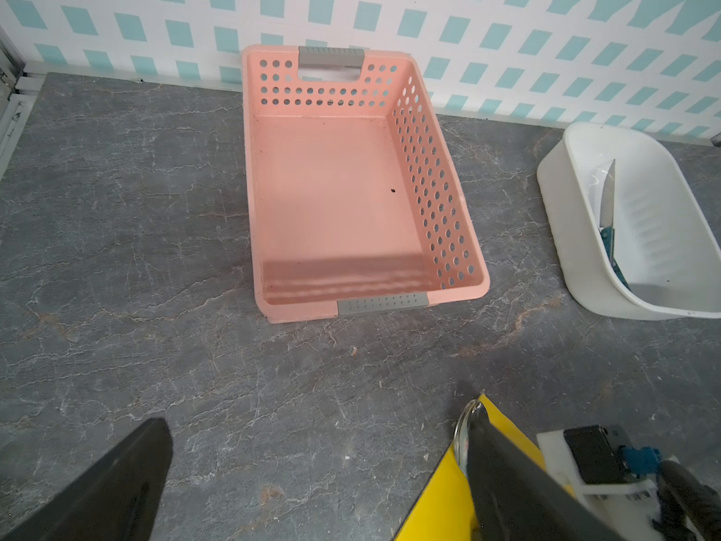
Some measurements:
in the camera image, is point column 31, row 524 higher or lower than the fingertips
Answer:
Lower.
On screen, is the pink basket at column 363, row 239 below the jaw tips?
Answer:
No.
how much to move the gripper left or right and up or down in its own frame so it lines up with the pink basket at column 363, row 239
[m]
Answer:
0.061 m to the right, 0.054 m down.
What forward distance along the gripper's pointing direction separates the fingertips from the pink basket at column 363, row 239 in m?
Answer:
Around 0.280 m.
